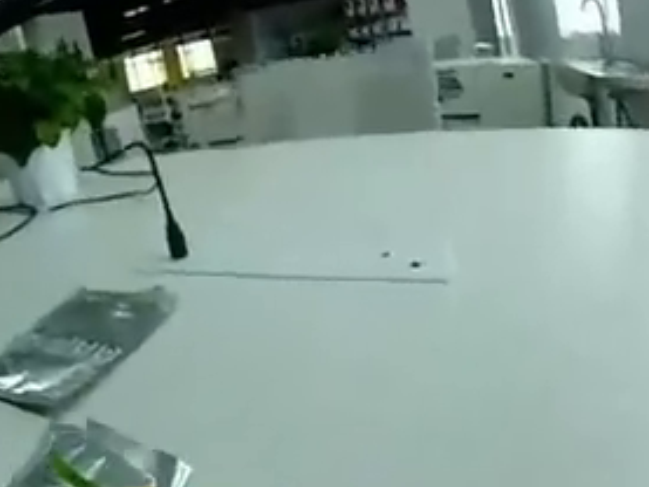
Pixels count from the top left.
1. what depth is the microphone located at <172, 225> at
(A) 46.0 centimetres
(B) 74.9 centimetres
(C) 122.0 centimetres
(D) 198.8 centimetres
A
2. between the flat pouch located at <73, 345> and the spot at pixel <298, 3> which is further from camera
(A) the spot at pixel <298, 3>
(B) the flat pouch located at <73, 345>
A
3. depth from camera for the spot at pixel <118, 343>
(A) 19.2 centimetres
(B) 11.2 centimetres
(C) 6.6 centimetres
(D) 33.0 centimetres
D
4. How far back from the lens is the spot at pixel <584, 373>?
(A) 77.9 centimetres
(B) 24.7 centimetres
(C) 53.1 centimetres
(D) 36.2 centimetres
B
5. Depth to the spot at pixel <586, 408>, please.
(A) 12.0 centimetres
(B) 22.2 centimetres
B
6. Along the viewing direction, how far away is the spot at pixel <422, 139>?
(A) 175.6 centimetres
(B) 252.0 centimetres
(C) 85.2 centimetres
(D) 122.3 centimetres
C
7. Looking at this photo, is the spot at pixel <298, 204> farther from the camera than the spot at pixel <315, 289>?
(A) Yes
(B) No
A
